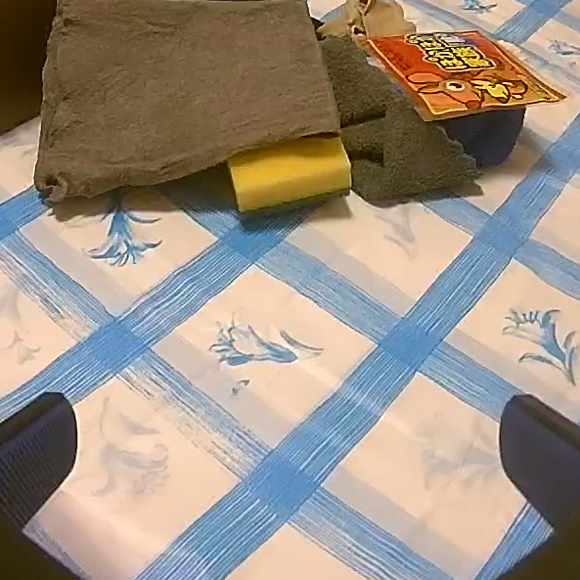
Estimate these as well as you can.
(1) To find the darker grey cloth @ (156,91) in a copy of this photo rotated 180 degrees, should you look on the left or right?
Solution: right
(2) Sliding the darker grey cloth @ (156,91) straight sideways out of the frame, which way is the longer trip, left or right?
Solution: right
(3) If the red printed packet @ (455,73) were pushed directly away from the centre of the photo, which way would it move in the image, right or left?
Solution: right
(4) Which side of the image centre is crowded by the red printed packet @ (455,73), right or left?
Solution: right
